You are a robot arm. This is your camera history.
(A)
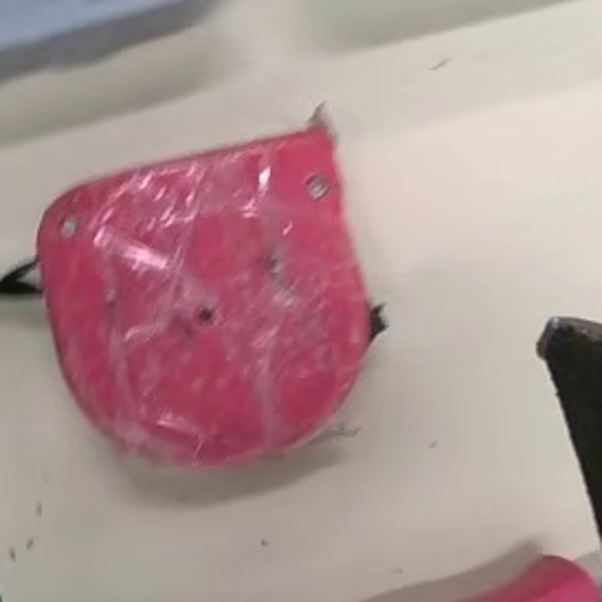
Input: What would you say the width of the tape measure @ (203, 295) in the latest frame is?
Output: 5.5 centimeters
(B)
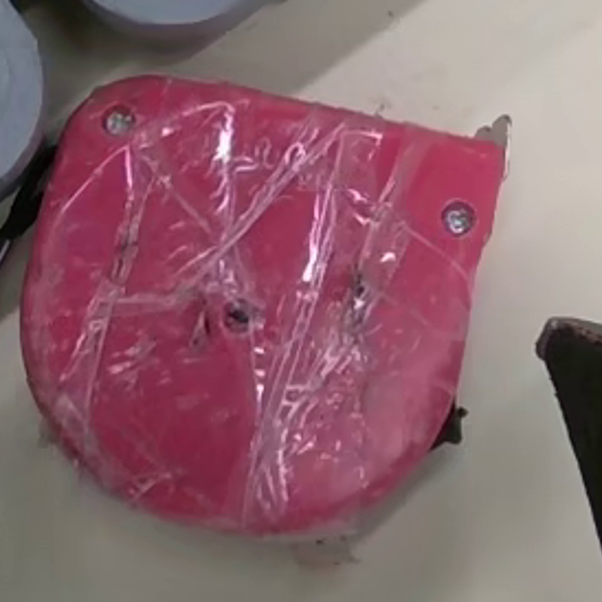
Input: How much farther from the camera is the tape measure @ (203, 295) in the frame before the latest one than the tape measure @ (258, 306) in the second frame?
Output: 4.1 centimeters
